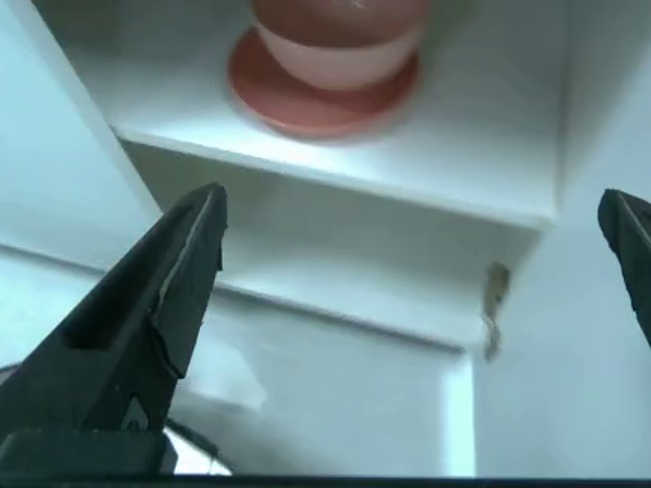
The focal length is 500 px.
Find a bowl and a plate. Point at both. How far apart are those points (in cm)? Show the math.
Bowl: pixel (338, 18), depth ≈ 46.5 cm
Plate: pixel (324, 94), depth ≈ 43.0 cm
Difference across the image ≈ 8.1 cm
Depth difference = 46.5 - 43.0 = 3.5 cm
Straight-line distance = √(difference across the image² + depth difference²) = √(8.1² + 3.5²) = 8.8 cm
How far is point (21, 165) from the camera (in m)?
0.41
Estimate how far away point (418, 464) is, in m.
0.64
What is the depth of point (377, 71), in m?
0.41
